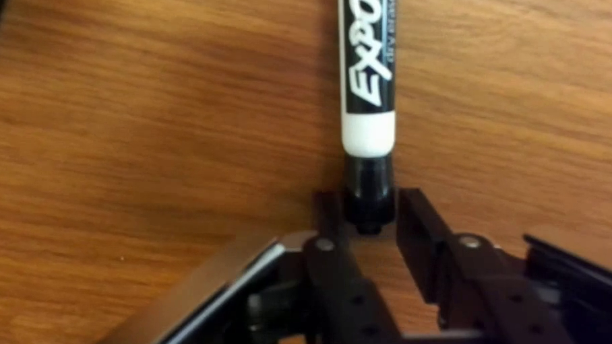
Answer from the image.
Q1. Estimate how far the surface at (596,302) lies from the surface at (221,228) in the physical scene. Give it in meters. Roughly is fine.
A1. 0.12

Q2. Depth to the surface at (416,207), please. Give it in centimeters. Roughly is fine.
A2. 15

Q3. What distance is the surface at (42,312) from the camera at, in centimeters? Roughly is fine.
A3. 19

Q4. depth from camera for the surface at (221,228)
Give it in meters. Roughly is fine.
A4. 0.18

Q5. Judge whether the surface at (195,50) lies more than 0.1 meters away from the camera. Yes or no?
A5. Yes

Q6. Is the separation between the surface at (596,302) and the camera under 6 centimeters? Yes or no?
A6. No

